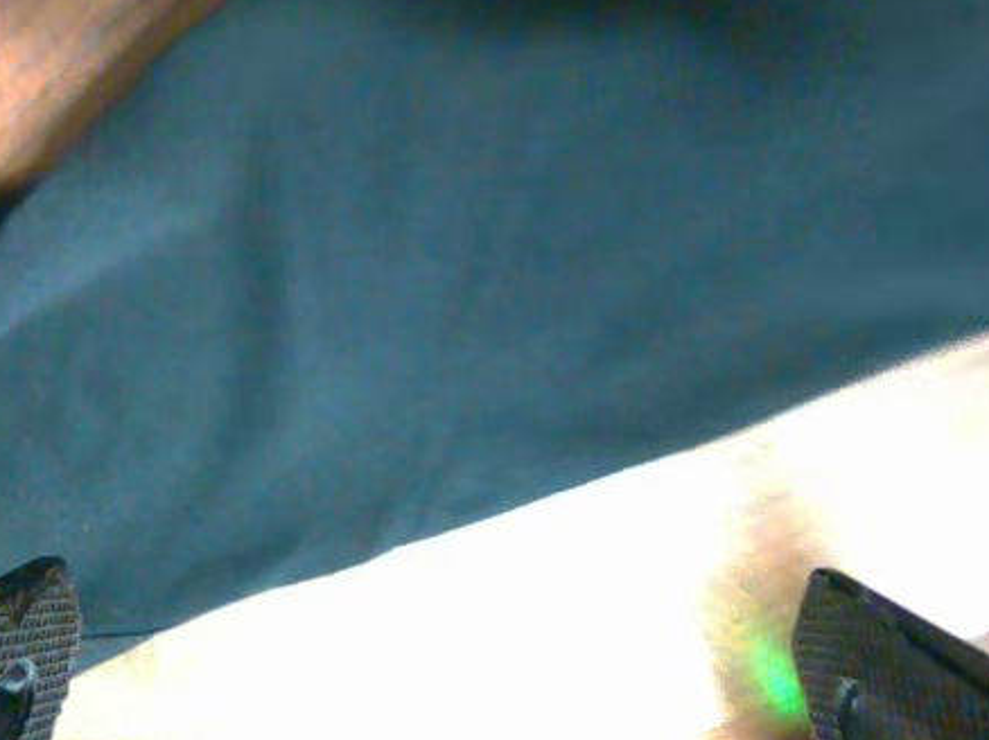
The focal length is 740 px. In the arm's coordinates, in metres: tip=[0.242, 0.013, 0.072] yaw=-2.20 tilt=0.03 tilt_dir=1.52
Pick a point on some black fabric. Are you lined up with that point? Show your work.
Black fabric: at (500, 217)
Going straight down, the gripper lands at: (446, 347)
Gap right in the image ≈ 0.011 m
Gap up in the image ≈ 0.032 m
Image right, in the arm's axes = (cos(yaw), sin(yaw)) = (cos(-2.20), sin(-2.20)) = (-0.589, -0.808)
Image up, in the arm's axes = (-sin(yaw), cos(yaw)) = (0.808, -0.589)
Move = gap right · image right + gap up · image up = 0.011 · (-0.589, -0.808) + 0.032 · (0.808, -0.589) = (0.019, -0.028) m
Goal = tip + move = (0.242, 0.013) + (0.019, -0.028) = (0.261, -0.015) m
Distance to move = √(0.019² + (-0.028)²) = 0.034 m
Lined up (within 0.02 m)? 0.034 ≥ 0.02, so no
